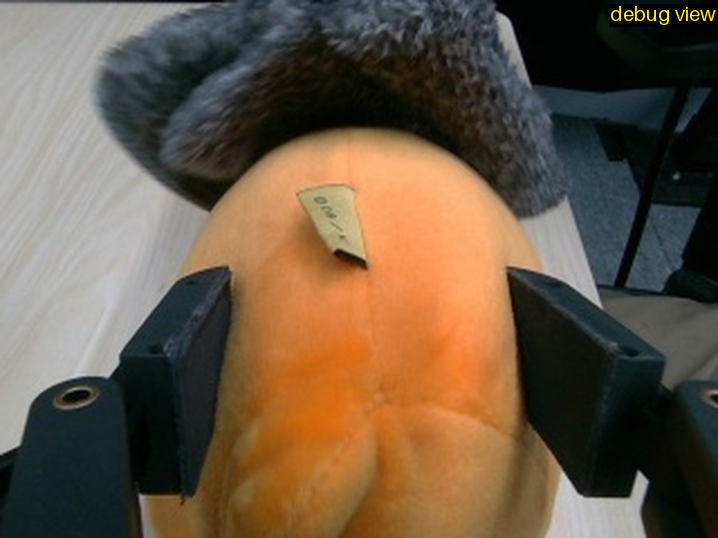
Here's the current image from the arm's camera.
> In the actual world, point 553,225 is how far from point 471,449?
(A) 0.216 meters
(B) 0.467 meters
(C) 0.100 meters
A
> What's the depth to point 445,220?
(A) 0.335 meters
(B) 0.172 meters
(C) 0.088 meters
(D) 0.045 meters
C
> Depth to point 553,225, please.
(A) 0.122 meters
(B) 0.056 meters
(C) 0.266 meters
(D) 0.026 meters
C
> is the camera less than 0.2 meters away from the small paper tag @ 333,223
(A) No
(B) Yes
B
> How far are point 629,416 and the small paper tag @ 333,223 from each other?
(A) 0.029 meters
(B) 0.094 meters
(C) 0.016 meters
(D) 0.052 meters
D
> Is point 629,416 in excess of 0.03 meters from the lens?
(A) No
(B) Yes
B
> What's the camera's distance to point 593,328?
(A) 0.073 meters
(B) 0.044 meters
A
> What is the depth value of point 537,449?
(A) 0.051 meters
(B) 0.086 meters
B
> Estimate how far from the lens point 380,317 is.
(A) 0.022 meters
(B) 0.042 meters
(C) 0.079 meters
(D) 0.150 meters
C
